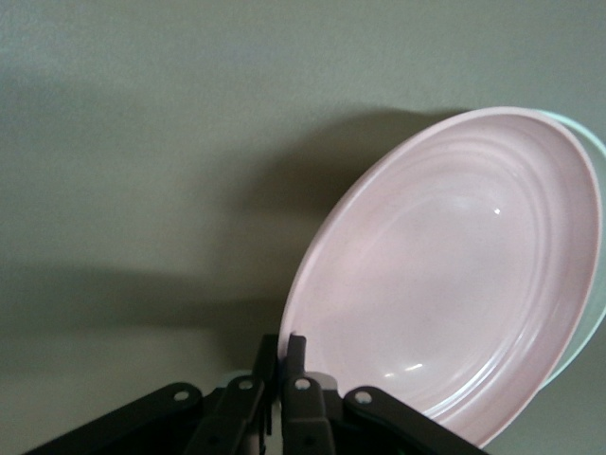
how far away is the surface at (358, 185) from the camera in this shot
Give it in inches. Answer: The range from the camera to the surface at (358, 185) is 5.8 inches.
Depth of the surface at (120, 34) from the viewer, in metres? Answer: The surface at (120, 34) sits 0.148 metres from the camera.
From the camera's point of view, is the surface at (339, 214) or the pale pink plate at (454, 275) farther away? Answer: From the camera's viewpoint, the farther of the pale pink plate at (454, 275) and the surface at (339, 214) is the pale pink plate at (454, 275).
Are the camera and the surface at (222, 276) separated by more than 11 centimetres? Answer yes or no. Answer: Yes.
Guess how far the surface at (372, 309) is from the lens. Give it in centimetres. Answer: From the viewpoint of this photo, the surface at (372, 309) is 19.5 centimetres away.
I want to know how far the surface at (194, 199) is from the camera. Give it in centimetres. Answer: The distance from the camera to the surface at (194, 199) is 17.4 centimetres.
